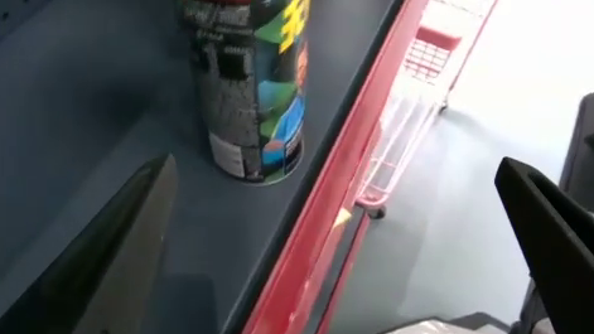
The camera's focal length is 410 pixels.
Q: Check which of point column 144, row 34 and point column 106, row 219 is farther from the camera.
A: Point column 144, row 34 is further away.
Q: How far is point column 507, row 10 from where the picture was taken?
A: Around 194.2 centimetres.
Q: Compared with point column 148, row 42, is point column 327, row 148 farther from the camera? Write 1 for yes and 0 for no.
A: 0
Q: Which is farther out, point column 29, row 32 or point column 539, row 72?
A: That's point column 539, row 72.
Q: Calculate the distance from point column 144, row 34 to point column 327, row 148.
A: Estimated: 20.0 centimetres.
